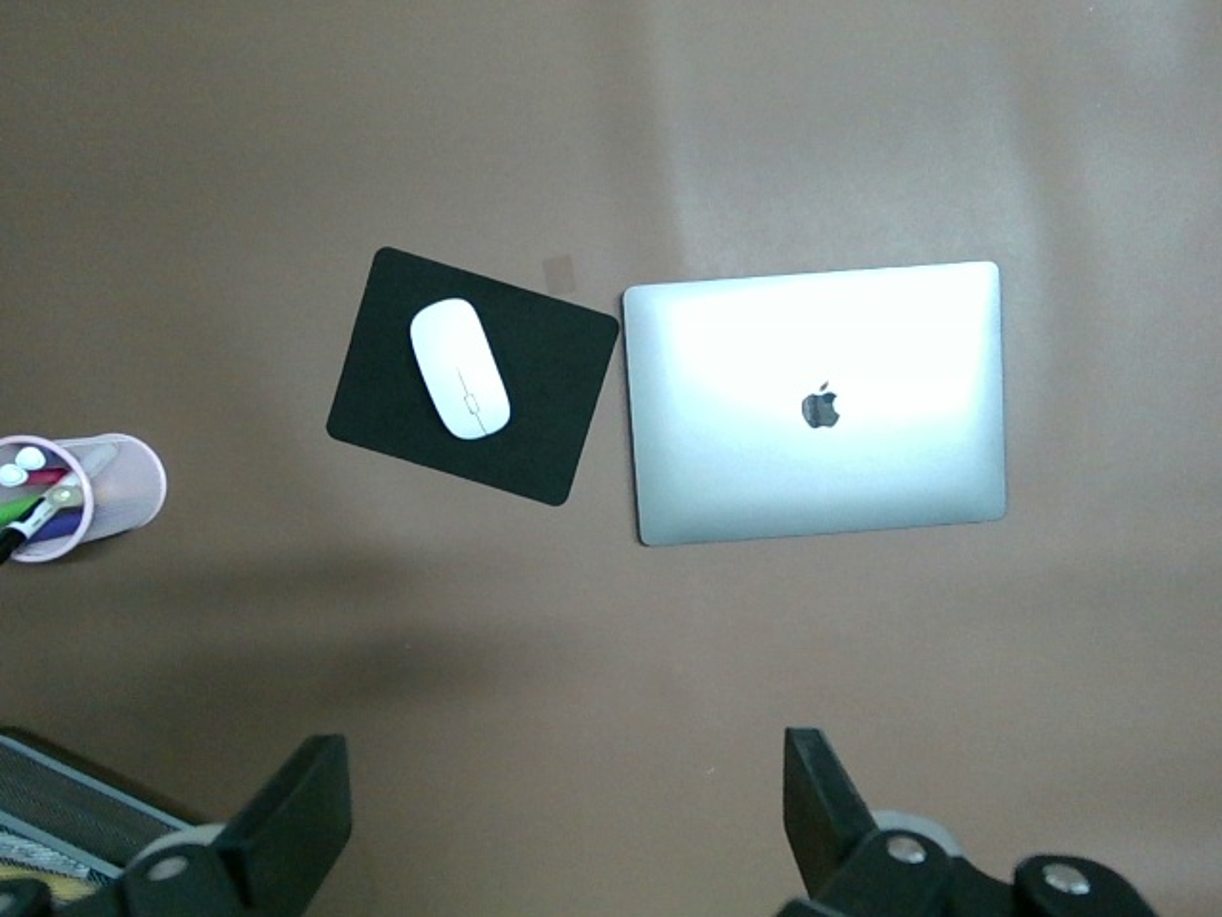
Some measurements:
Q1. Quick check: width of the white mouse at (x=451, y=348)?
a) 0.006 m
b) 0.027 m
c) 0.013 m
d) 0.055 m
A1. d)

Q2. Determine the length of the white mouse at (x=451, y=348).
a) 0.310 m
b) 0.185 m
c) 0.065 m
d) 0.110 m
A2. d)

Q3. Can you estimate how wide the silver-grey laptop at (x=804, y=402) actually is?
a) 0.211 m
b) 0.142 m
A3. a)

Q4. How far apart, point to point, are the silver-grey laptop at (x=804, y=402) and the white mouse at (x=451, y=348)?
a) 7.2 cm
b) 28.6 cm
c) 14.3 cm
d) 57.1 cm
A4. b)

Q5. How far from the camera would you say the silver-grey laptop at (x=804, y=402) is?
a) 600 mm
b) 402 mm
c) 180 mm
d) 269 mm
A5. a)

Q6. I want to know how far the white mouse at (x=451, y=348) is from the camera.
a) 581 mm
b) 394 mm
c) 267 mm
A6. a)

